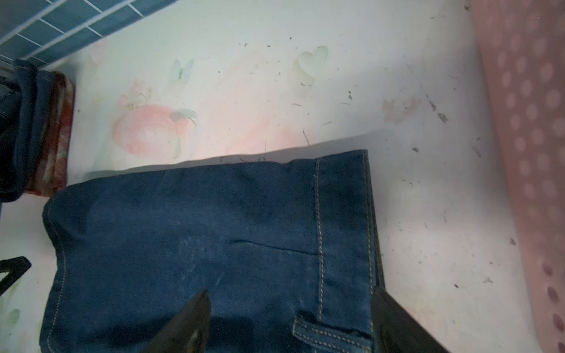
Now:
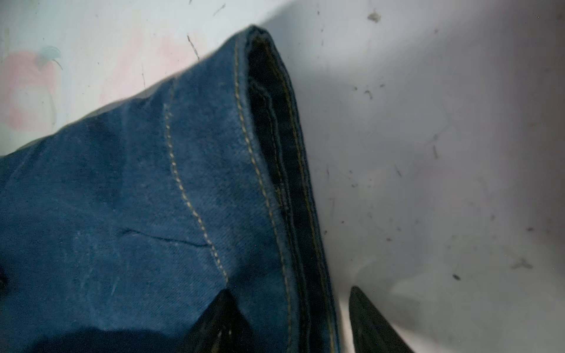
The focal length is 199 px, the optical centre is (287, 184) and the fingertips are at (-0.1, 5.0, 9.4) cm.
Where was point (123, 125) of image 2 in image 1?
[260, 174]
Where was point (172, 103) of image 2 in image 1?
[320, 176]
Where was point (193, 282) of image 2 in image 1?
[294, 279]
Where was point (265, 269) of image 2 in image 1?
[357, 273]
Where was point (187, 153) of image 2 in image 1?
[330, 201]
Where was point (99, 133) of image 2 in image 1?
[242, 177]
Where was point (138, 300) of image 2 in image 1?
[244, 289]
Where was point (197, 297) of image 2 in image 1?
[294, 291]
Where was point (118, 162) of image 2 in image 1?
[260, 196]
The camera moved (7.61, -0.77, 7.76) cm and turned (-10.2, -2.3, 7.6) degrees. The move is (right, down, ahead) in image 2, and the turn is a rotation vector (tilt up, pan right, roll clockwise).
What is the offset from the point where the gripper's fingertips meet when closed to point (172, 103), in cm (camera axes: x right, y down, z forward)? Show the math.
Match in image 1: (320, 176)
Lens distortion: small
With the camera's turn undone = (320, 176) rotated by (10.2, 2.3, -7.6) degrees = (325, 135)
Disparity in x = 325 − 172 = 153 px
Pixels from centre = 325 − 287 = 38 px
Depth = (focal length × move right − pixels from centre × move ahead) ÷ disparity = (199 × 7.61 − 38 × 7.76) ÷ 153 = (1514.39 − 294.88) ÷ 153 = 1219.51 ÷ 153 = 8.0 cm
Right of the camera ≈ -4.6 cm
Down from the camera ≈ -3.0 cm
From the fingertips = (right, down, depth) − fingertips = (-4.6, -3.0, 8.0) − (-0.1, 5.0, 9.4) = (-4.5, -8.0, -1.4) cm
Would the fingertips close on that exact spot? no
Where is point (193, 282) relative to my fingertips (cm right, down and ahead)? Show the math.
Match in image 1: (294, 279)
Lens distortion: small
With the camera's turn undone = (294, 279) rotated by (10.2, 2.3, -7.6) degrees = (311, 237)
Disparity in x = 311 − 193 = 118 px
Pixels from centre = 311 − 287 = 24 px
Depth = (focal length × move right − pixels from centre × move ahead) ÷ disparity = (199 × 7.61 − 24 × 7.76) ÷ 118 = (1514.39 − 186.24) ÷ 118 = 1328.15 ÷ 118 = 11.3 cm
Right of the camera ≈ -5.3 cm
Down from the camera ≈ 5.2 cm
From the fingertips = (right, down, depth) − fingertips = (-5.3, 5.2, 11.3) − (-0.1, 5.0, 9.4) = (-5.2, 0.2, 1.9) cm
Would the fingertips close on that exact spot? no
